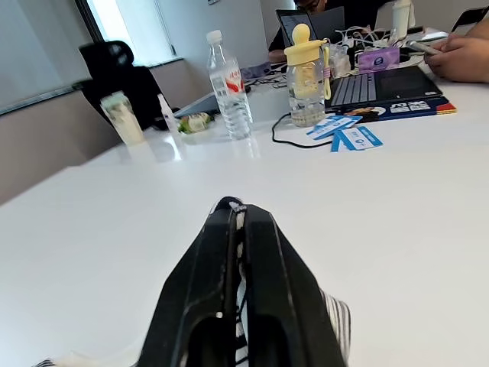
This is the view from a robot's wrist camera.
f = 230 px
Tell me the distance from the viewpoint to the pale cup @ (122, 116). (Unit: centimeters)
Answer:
78.9cm
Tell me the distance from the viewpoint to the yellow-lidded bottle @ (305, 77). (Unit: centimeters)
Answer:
51.3cm
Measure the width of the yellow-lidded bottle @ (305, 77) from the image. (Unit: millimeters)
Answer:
81mm
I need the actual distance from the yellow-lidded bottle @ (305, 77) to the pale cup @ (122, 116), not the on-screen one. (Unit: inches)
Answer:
24.1in
